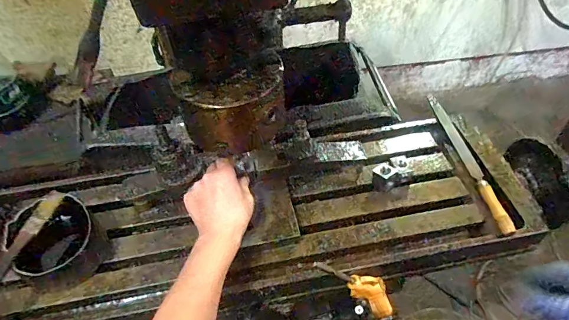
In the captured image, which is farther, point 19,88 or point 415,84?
point 415,84

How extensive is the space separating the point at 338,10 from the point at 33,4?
1551mm

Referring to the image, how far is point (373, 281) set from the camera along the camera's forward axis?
500mm

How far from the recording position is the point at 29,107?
4.504 ft

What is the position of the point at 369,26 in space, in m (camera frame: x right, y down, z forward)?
(0.386, -0.607, 1.773)

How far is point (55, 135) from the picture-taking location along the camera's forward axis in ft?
4.72

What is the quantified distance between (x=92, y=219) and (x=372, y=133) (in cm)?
45.0

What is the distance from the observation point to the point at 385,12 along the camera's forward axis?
5.667ft

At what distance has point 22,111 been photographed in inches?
53.34

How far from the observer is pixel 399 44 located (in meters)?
1.86

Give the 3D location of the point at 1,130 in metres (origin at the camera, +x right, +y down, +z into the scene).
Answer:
(-0.961, -0.099, 1.320)

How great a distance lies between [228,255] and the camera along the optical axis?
1.399 feet

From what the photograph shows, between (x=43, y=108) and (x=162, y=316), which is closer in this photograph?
(x=162, y=316)

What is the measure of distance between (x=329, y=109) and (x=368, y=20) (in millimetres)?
1268

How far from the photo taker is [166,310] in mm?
346

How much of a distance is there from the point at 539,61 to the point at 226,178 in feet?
7.23

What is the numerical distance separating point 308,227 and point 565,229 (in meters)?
0.40

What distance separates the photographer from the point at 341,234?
0.53 metres

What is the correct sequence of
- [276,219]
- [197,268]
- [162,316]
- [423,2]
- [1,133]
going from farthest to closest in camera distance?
1. [423,2]
2. [1,133]
3. [276,219]
4. [197,268]
5. [162,316]

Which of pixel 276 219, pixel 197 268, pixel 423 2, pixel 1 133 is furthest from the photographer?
pixel 423 2

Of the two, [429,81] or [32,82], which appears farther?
[429,81]

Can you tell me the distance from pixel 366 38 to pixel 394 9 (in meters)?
0.17

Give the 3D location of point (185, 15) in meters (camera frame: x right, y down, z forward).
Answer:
(-0.100, -0.146, 0.393)
